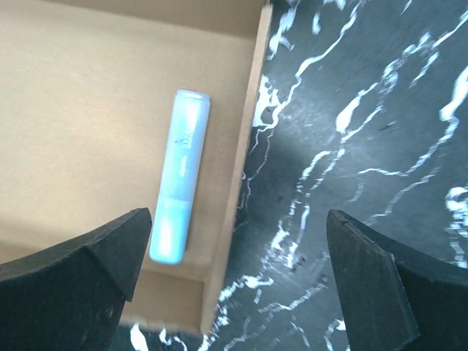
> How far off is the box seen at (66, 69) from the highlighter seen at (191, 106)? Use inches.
3.7
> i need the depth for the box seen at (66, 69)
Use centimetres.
21.8
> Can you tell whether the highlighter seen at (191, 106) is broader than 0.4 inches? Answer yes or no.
Yes
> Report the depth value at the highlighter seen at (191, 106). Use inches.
8.2
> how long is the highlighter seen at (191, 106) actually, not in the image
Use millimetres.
117
